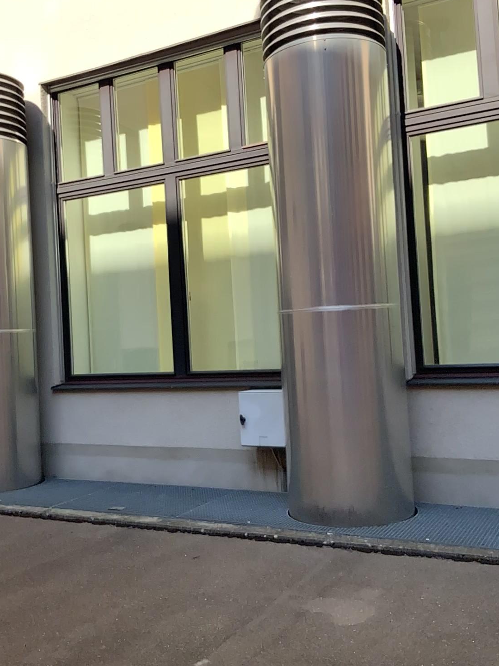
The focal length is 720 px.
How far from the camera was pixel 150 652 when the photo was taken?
2.97m

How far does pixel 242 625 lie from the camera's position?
3.18 meters

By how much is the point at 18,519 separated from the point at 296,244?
2672mm

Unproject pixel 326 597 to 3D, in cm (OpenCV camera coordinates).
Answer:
(36, 122, 342)

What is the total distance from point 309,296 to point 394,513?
148 centimetres

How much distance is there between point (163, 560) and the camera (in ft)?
13.3

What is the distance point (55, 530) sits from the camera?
4728mm

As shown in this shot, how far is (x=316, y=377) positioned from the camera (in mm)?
4403

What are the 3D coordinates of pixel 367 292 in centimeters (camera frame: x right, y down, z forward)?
(73, -25, 452)

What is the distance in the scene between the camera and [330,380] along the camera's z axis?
4.40m

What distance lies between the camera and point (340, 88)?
4.42 meters

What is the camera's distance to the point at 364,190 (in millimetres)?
4485

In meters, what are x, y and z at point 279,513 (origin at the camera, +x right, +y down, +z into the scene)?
(0.19, 1.15, 4.70)

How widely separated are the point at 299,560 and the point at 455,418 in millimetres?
1643

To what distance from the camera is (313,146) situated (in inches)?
173
